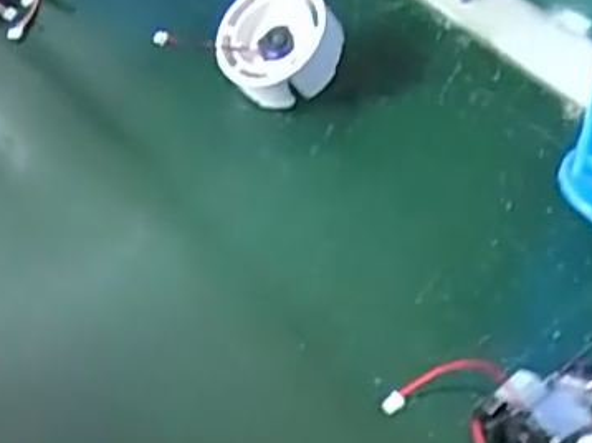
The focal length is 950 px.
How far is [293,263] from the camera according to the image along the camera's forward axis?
1.294ft

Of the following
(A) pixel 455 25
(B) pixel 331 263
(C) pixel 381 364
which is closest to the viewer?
(C) pixel 381 364

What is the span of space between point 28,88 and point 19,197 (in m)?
0.066

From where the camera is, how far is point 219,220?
1.374 ft

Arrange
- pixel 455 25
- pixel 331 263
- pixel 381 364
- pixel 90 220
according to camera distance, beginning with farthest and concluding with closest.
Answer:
pixel 455 25
pixel 90 220
pixel 331 263
pixel 381 364

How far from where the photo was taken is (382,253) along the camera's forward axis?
392 mm

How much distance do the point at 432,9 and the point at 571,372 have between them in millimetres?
251

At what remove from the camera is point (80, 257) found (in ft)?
1.385

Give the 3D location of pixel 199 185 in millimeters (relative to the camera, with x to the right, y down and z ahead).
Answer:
(-44, -16, 432)

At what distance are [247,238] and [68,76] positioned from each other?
0.143 m

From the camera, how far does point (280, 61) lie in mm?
432

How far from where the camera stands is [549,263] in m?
0.384

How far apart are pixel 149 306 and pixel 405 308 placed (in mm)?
109

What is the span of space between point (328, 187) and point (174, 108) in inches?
3.68

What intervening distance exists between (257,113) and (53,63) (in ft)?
0.386

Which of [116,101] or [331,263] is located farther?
[116,101]

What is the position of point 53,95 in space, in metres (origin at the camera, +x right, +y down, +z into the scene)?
(-0.121, -0.063, 0.472)

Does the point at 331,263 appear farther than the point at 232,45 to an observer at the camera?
No

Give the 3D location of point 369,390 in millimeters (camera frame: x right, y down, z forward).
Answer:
(27, 62, 348)

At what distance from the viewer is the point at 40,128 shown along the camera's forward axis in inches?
18.02

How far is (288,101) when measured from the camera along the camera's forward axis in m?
0.441

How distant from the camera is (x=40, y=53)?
1.611 feet

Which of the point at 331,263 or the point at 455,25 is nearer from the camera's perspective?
the point at 331,263
